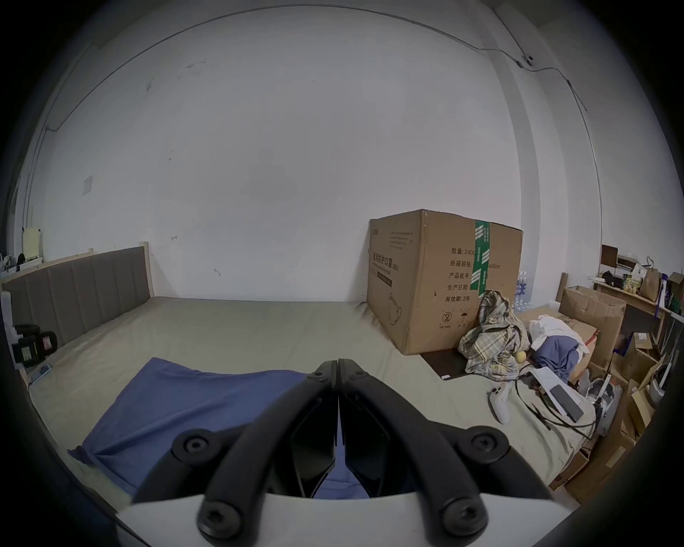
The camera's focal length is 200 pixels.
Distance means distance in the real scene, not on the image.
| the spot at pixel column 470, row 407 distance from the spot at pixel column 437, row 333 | 0.305 metres |
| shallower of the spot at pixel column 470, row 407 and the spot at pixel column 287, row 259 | the spot at pixel column 470, row 407 |
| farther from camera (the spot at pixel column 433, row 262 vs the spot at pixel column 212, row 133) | the spot at pixel column 212, row 133 |
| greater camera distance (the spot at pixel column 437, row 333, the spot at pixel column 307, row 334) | the spot at pixel column 307, row 334 |
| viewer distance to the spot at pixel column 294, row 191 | 1.065 metres |
